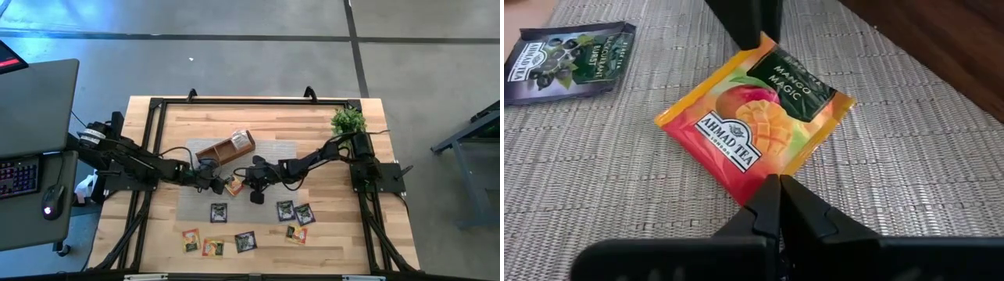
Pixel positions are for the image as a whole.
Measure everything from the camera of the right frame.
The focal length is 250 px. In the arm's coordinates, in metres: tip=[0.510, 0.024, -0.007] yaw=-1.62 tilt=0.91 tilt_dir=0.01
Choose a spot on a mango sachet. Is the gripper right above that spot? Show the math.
Mango sachet: pixel (756, 124)
Going straight down, the gripper lands at: (782, 187)
Error right in the image ≈ -0.011 m
Error up in the image ≈ 0.027 m
Image right, in the arm's axes = (cos(yaw), sin(yaw)) = (cos(-1.62), sin(-1.62)) = (-0.049, -0.999)
Image up, in the arm's axes = (-sin(yaw), cos(yaw)) = (0.999, -0.049)
Move = error right × image right + error up × image up = -0.011 × (-0.049, -0.999) + 0.027 × (0.999, -0.049) = (0.028, 0.010) m
New position = tip + move = (0.510, 0.024) + (0.028, 0.010) = (0.538, 0.034) m
Length of the move = √(0.028² + 0.010²) = 0.030 m
Lined up (within 0.02 m)? 0.030 ≥ 0.02, so no
